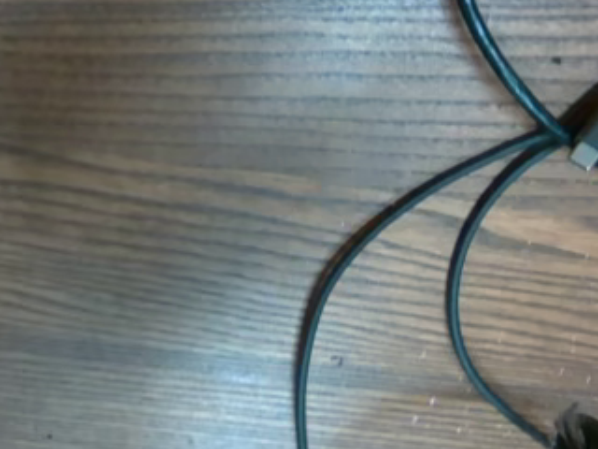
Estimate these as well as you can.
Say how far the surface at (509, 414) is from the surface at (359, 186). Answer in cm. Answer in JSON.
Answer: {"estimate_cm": 11.9}
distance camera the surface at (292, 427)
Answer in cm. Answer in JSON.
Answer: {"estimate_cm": 24.7}
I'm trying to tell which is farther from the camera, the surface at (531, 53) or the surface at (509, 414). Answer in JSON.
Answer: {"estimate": "surface at (509, 414)"}
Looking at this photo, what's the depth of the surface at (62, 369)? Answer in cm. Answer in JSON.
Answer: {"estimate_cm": 22.7}
